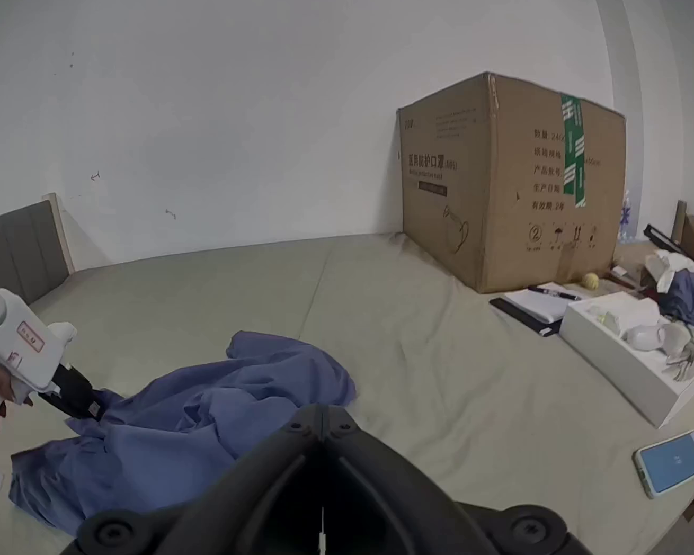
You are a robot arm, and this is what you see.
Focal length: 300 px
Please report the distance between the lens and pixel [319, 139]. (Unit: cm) 104.4 centimeters.
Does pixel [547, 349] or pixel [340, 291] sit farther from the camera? Pixel [340, 291].
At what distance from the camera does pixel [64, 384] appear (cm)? 22.1 centimeters.
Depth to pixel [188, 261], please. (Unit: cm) 96.7 centimeters.
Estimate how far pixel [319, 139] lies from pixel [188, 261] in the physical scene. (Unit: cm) 65.3 centimeters.
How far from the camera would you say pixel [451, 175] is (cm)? 74.3 centimeters.
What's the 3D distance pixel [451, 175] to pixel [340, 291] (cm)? 42.1 centimeters.
